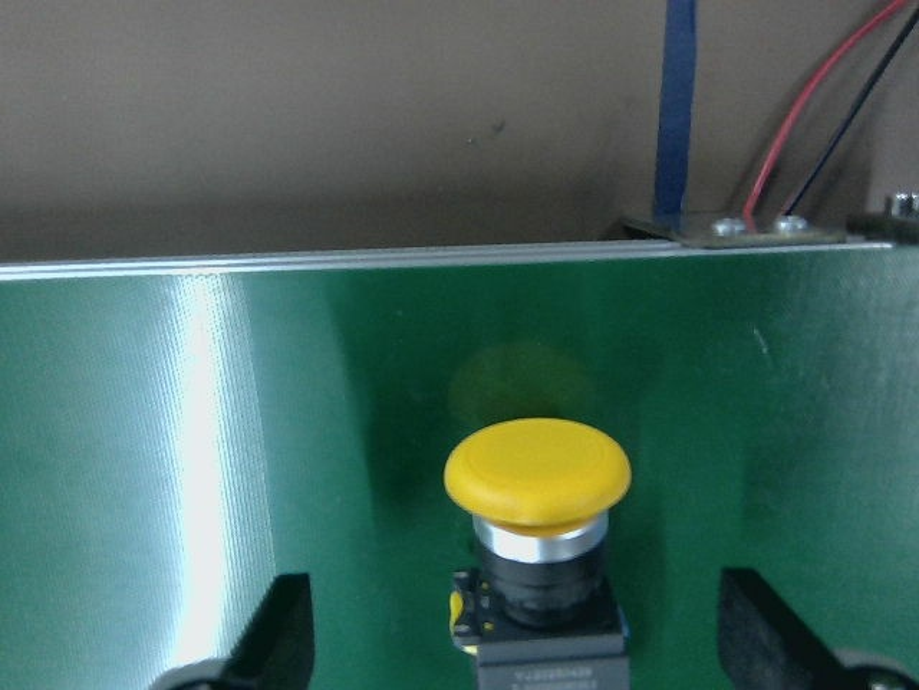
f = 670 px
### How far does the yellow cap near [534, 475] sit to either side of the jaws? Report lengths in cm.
right 0.3

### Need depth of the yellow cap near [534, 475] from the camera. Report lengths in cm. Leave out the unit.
13.5

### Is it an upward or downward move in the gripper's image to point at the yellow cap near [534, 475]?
up

